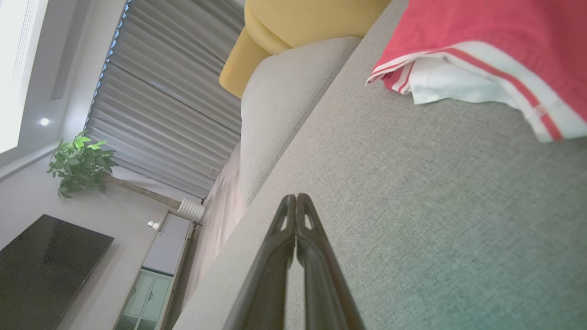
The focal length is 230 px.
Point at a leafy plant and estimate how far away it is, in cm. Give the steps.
Pixel: (80, 167)
Edges: (66, 197), (93, 141)
Span in the image = sqrt((93 - 66)^2 + (197 - 141)^2) = 62 px
Real span ≈ 76.6 cm
Depth = focal length * real span / span in the image = 230 * 76.6 / 62 = 284.2 cm
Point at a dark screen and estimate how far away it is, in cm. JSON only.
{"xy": [46, 270], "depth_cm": 189.6}
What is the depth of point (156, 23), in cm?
282.9
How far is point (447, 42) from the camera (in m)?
0.139
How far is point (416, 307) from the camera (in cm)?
12.4
